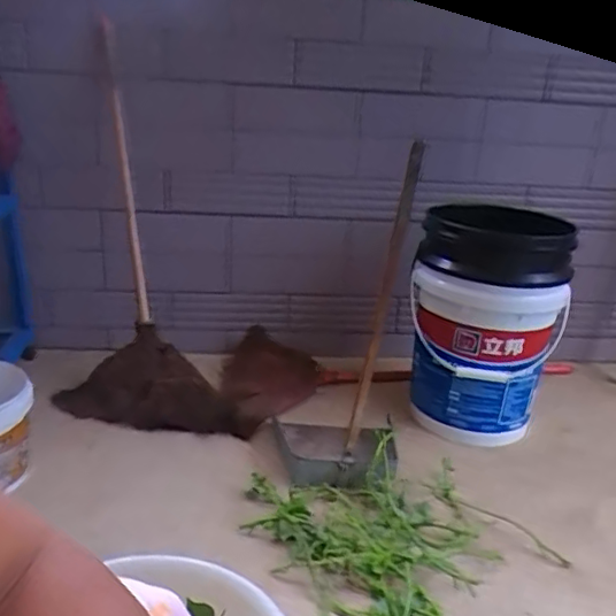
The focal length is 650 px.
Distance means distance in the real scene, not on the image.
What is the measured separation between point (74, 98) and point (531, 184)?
3.228 ft

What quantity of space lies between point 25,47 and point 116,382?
0.756 m

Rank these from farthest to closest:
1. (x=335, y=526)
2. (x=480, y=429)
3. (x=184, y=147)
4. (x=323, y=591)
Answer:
(x=184, y=147), (x=480, y=429), (x=335, y=526), (x=323, y=591)

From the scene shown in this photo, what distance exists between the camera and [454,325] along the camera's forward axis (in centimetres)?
124.0

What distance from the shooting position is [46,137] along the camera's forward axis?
4.763ft

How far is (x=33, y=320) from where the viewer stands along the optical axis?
153.5 centimetres

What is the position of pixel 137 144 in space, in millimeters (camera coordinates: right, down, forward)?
(-376, -361, 1428)

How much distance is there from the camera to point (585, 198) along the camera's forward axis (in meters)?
1.300

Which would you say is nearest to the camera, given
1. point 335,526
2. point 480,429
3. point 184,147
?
point 335,526

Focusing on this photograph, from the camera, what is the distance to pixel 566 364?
1606mm

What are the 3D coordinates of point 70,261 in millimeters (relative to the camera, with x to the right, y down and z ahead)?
(-553, -108, 1508)

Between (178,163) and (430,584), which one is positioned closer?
(430,584)

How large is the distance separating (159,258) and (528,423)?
0.919 m

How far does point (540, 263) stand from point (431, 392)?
1.141 ft

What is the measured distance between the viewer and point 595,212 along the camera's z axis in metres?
1.347

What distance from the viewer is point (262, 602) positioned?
743 mm

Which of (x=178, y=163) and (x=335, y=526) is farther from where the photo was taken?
(x=178, y=163)

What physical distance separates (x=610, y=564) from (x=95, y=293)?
3.826ft

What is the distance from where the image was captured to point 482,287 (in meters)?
1.143

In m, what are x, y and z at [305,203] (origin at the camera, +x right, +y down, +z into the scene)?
(-0.007, -0.236, 1.468)

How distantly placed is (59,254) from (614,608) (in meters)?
1.302

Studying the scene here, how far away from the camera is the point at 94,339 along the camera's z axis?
1509mm
